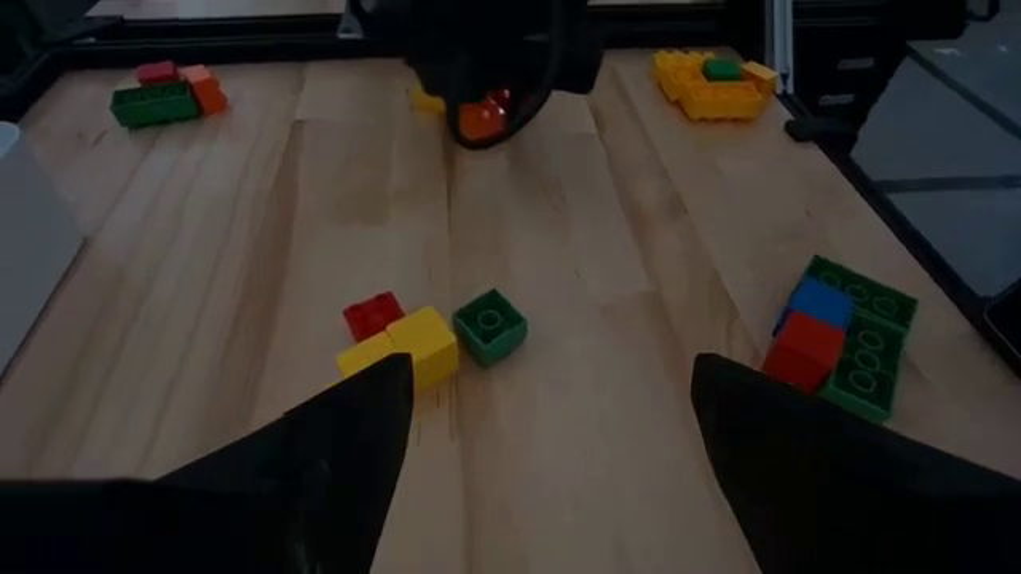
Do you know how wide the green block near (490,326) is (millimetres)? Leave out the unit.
36
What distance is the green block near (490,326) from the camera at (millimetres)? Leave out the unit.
308
